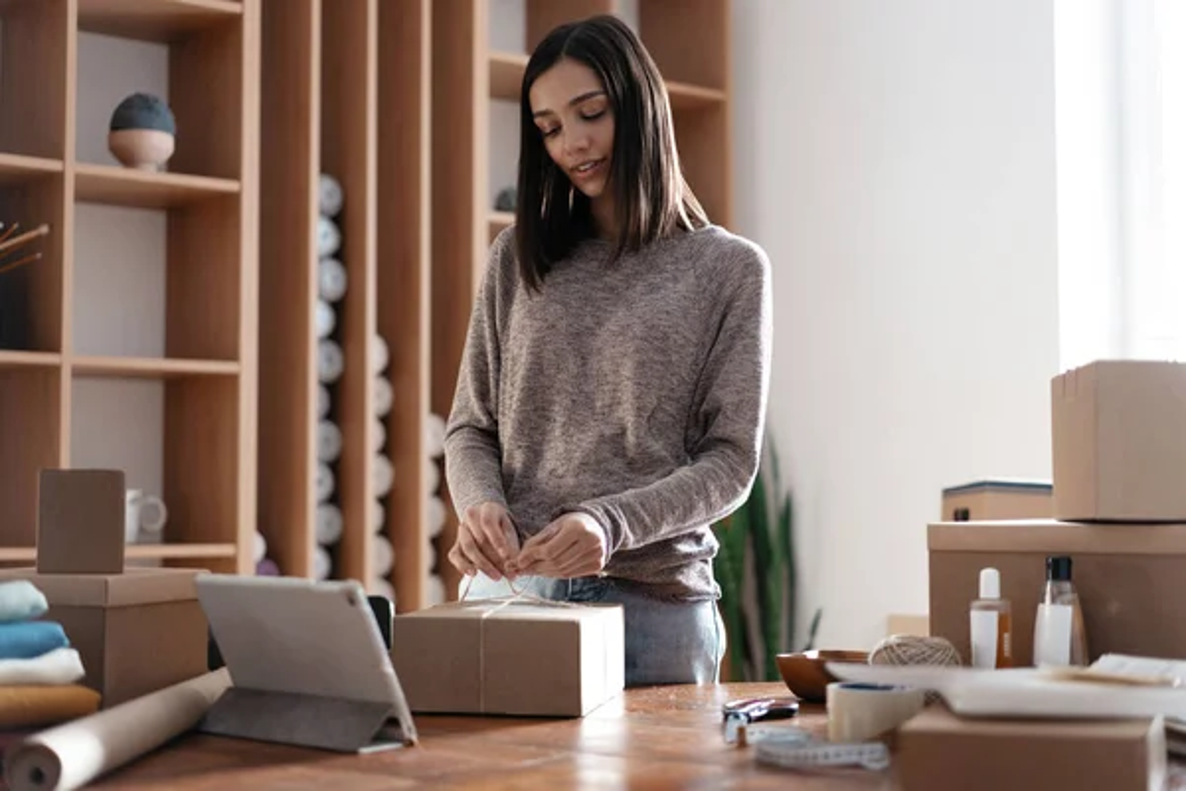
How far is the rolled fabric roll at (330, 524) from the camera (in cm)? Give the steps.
Opposite edges: (328, 502), (327, 545)
True size: about 9.9 cm
Apparent size = sqrt((328 - 327)^2 + (545 - 502)^2) = 43 px
Focal length: about 1580 px
Depth = focal length * true size / apparent size = 1580 * 9.9 / 43 = 363.8 cm
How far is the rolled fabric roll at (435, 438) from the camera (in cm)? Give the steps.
Opposite edges: (434, 413), (433, 458)
True size: about 10.7 cm
Apparent size = sqrt((434 - 433)^2 + (458 - 413)^2) = 45 px
Depth = focal length * true size / apparent size = 1580 * 10.7 / 45 = 375.7 cm
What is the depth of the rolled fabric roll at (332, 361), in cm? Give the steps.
Opposite edges: (330, 338), (330, 383)
True size: about 10.4 cm
Apparent size = 383 - 338 = 45 px
Depth = focal length * true size / apparent size = 1580 * 10.4 / 45 = 365.2 cm
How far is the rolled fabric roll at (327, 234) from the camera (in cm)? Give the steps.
Opposite edges: (321, 215), (321, 257)
True size: about 9.6 cm
Apparent size = 257 - 215 = 42 px
Depth = focal length * true size / apparent size = 1580 * 9.6 / 42 = 361.1 cm
